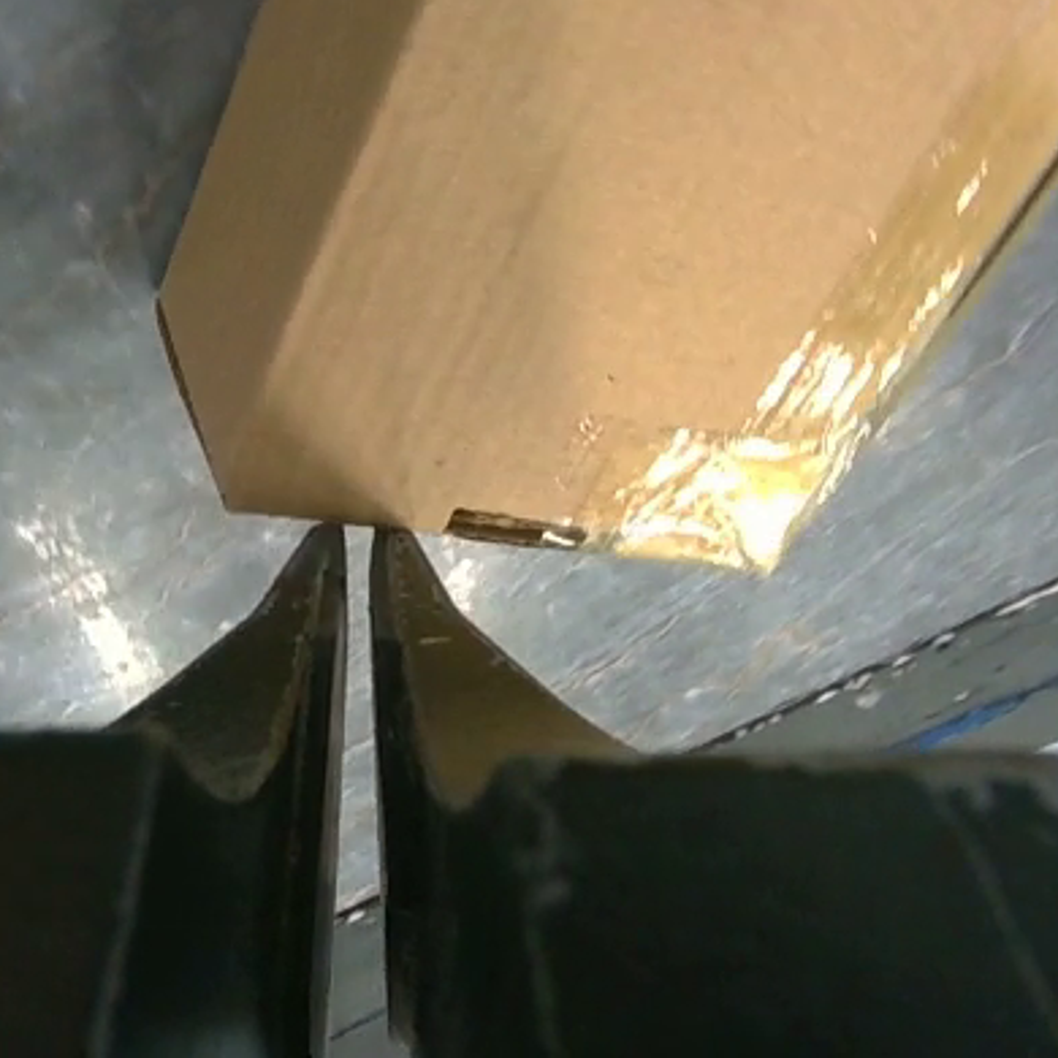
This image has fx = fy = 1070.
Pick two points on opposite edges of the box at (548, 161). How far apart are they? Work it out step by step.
Physical size ≈ 11.4 cm
Edge pixels: (207, 161), (1056, 161)
Size in pixels = 1056 - 207 = 849 px
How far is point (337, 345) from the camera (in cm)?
12.1
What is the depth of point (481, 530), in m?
0.144
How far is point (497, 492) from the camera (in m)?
0.141
